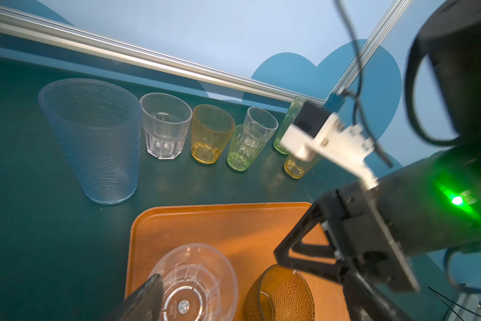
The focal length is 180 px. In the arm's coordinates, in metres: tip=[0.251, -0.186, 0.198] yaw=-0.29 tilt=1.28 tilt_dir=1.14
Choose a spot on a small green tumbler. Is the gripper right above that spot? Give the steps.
Small green tumbler: at (244, 147)
Spot straight below the gripper: below the picture
Error right in the picture ≈ 0.040 m
Error up in the picture ≈ 0.277 m
Picture right, in the arm's axes = (cos(yaw), sin(yaw)) = (cos(-0.29), sin(-0.29)) = (0.958, -0.286)
Picture up, in the arm's axes = (-sin(yaw), cos(yaw)) = (0.286, 0.958)
Move = error right · picture right + error up · picture up = 0.040 · (0.958, -0.286) + 0.277 · (0.286, 0.958) = (0.118, 0.254) m
Goal = tip + move = (0.251, -0.186) + (0.118, 0.254) = (0.369, 0.068) m
Length of the move = √(0.118² + 0.254²) = 0.280 m
Lined up (within 0.02 m)? 0.280 ≥ 0.02, so no
